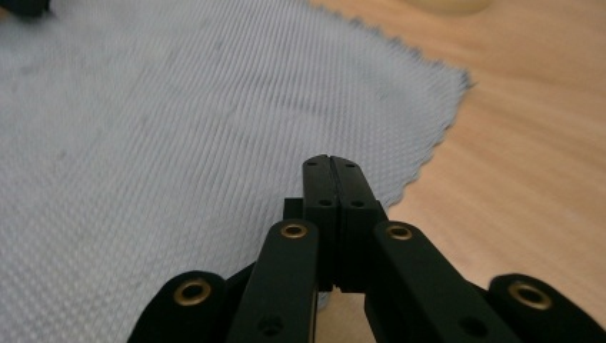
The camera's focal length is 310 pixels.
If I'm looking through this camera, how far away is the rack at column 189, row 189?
No rack in view.
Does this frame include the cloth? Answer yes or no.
Yes.
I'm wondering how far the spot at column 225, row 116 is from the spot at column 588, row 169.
Roughly 16.9 centimetres.
